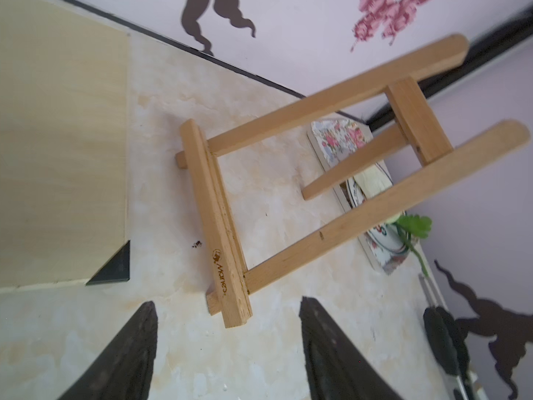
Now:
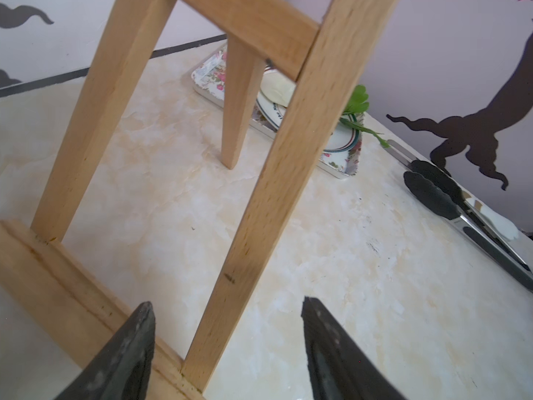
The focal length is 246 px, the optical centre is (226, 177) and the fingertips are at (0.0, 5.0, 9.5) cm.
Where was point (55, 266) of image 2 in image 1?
[215, 167]
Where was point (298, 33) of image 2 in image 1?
[440, 145]
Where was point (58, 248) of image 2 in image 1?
[214, 160]
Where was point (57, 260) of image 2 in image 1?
[216, 166]
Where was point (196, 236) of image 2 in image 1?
[265, 220]
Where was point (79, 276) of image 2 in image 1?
[222, 182]
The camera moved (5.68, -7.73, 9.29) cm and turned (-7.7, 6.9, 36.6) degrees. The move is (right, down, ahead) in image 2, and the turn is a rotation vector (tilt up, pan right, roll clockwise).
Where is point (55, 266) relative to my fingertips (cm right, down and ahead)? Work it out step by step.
Match in image 1: (215, 167)
Lens distortion: small
With the camera's turn undone = (215, 167) rotated by (7.7, -6.9, -36.6) degrees = (172, 153)
Disparity in x = 172 - 55 = 117 px
Pixels from centre = 172 - 226 = -54 px
Depth = (focal length × move right - pixels from centre × move ahead) / disparity = (246 × 5.68 - (-54) × 9.29) / 117 = (1397.28 - (-501.66)) / 117 = 1898.94 / 117 = 16.2 cm
Right of the camera ≈ -11.3 cm
Down from the camera ≈ 5.5 cm
Offset = (right, down, depth) - fingertips = (-11.3, 5.5, 16.2) - (0.0, 5.0, 9.5) = (-11.3, 0.5, 6.7) cm
Is that point where the fingertips would close? no
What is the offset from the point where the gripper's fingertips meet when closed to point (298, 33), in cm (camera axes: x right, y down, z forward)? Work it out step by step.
Match in image 1: (440, 145)
Lens distortion: small, but non-square pixels can throw off triangulation
Depth by eye ≈ 8.6 cm
Right of the camera ≈ 2.5 cm
Down from the camera ≈ -4.7 cm
Offset = (right, down, depth) - fingertips = (2.5, -4.7, 8.6) - (0.0, 5.0, 9.5) = (2.5, -9.7, -0.9) cm
Is that point where the fingertips would close? no
